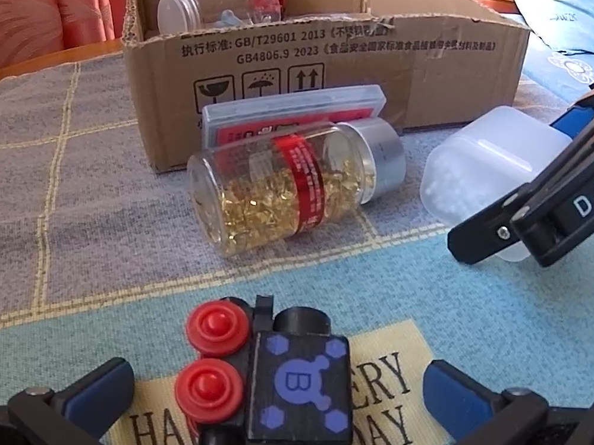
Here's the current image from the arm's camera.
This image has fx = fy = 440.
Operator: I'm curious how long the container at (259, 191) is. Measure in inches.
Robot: 3.8
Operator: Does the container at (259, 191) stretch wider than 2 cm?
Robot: Yes
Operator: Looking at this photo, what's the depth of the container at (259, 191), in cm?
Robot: 16.5
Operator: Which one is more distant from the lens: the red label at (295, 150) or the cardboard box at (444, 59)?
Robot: cardboard box
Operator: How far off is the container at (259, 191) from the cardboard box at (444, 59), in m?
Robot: 0.152
